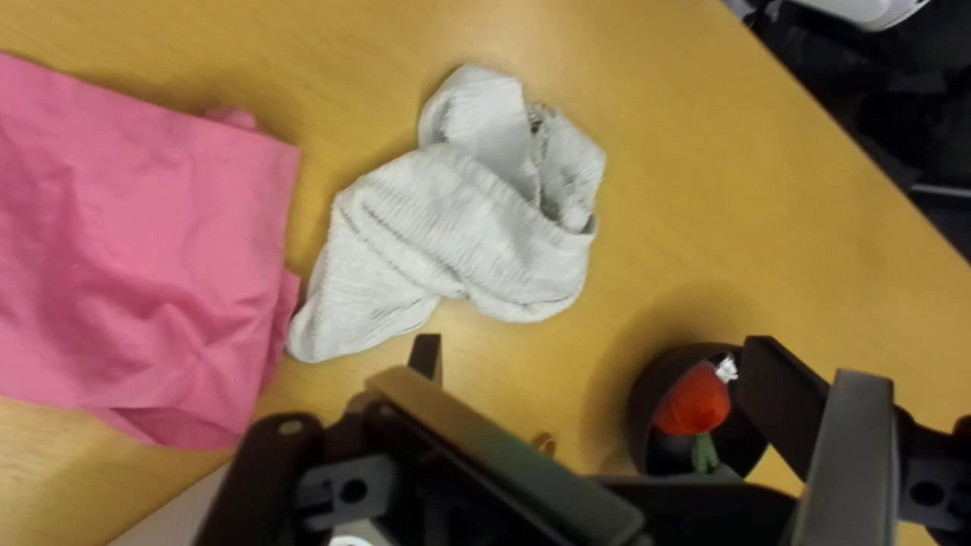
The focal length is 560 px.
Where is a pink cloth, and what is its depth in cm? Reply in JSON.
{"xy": [145, 236], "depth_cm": 34.9}
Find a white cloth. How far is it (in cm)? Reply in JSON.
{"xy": [463, 227], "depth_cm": 38.3}
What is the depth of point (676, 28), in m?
0.46
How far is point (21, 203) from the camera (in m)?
0.32
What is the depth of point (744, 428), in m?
0.59
